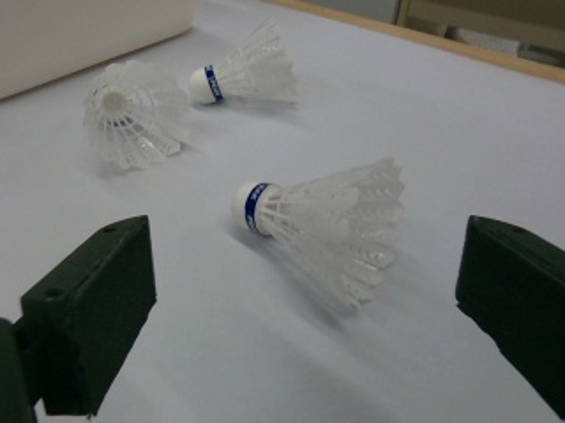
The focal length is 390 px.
What's the distance to the surface at (278, 198) from the camera position (centimetres)? A rough figure will do. Leave out the unit.
=> 18
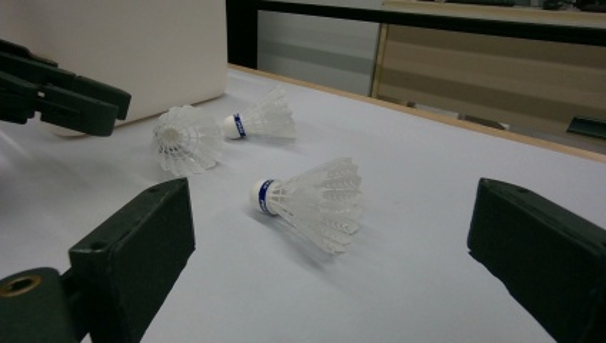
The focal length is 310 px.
What's the distance to the surface at (442, 327) from the camera position (centimetres)? A rough figure will do. Leave out the unit.
=> 16
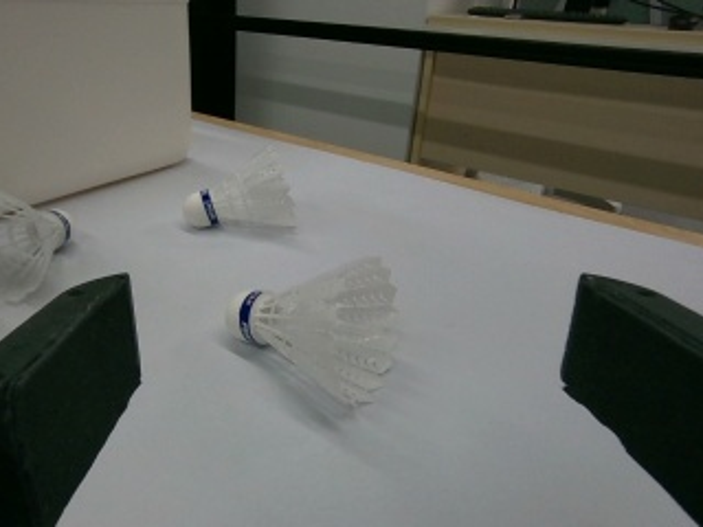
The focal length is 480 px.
What's the distance to the surface at (473, 323) from the camera position (centimetres)? A rough figure will do. Leave out the unit.
=> 27
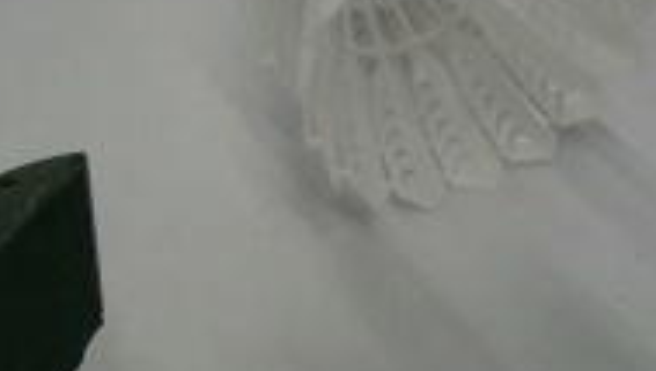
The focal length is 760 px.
What's the distance to the surface at (74, 268) from the camera position (centimetres)? A rough figure will do. Leave out the unit.
=> 9
